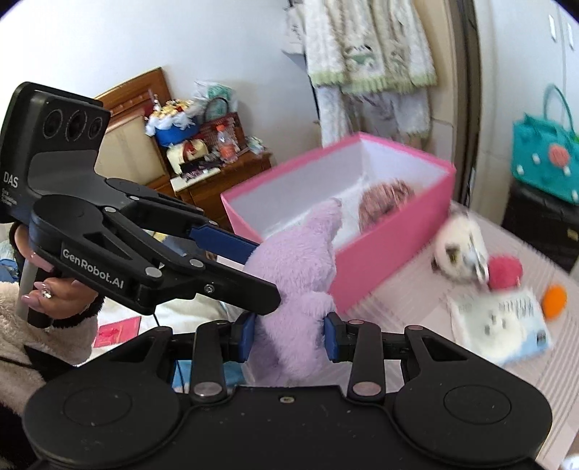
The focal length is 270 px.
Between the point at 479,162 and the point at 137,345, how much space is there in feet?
3.931

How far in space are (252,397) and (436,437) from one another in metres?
0.043

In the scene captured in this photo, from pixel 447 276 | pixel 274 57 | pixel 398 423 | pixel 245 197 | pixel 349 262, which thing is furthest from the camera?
pixel 274 57

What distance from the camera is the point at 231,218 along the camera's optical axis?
0.347 m

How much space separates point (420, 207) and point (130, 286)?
30.3cm

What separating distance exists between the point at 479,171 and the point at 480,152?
0.085 metres

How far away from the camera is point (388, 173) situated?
425 mm

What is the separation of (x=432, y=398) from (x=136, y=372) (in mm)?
77

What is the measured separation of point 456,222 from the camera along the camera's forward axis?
29.1 cm

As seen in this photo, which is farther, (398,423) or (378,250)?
(378,250)

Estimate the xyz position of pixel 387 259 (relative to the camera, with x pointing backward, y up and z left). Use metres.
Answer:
(-0.301, -0.010, -0.118)

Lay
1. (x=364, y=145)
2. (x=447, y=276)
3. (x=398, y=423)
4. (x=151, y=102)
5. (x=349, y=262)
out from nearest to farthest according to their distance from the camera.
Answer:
(x=398, y=423) < (x=349, y=262) < (x=447, y=276) < (x=364, y=145) < (x=151, y=102)

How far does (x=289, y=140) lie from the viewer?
148.2cm

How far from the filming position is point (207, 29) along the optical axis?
3.073 ft

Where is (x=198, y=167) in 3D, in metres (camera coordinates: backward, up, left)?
(-1.068, 0.355, 0.375)

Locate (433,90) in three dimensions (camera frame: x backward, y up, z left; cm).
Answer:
(-91.5, 71.7, -65.5)

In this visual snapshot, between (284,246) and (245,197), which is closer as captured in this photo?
(284,246)

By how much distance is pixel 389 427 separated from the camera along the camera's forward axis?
44mm

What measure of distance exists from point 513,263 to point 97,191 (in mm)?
421

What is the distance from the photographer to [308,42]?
0.708 m

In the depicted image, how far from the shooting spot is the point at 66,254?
8.2 centimetres

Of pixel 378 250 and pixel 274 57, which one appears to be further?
pixel 274 57

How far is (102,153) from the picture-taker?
0.963 metres
